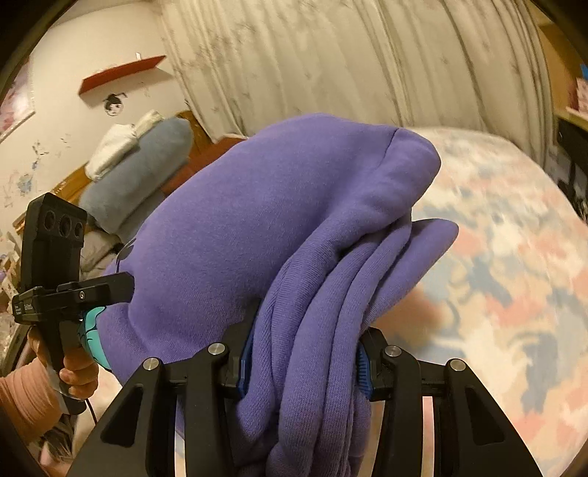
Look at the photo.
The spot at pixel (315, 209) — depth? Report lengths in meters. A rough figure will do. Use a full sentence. The distance from the camera to the spot at pixel (315, 209) is 0.13 meters.
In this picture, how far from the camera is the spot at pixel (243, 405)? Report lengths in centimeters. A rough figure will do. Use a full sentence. From the viewpoint of this photo, the spot at pixel (243, 405) is 7 centimeters away.
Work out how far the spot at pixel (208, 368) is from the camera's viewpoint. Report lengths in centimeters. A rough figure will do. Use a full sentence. The spot at pixel (208, 368) appears at a camera distance of 7 centimeters.
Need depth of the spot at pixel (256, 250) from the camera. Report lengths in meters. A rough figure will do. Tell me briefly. The depth of the spot at pixel (256, 250) is 0.12 meters.
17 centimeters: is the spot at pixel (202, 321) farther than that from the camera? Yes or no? no
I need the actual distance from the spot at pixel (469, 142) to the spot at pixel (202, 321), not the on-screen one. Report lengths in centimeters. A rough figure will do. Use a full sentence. The segment joining the spot at pixel (469, 142) and the spot at pixel (202, 321) has a length of 122 centimeters.
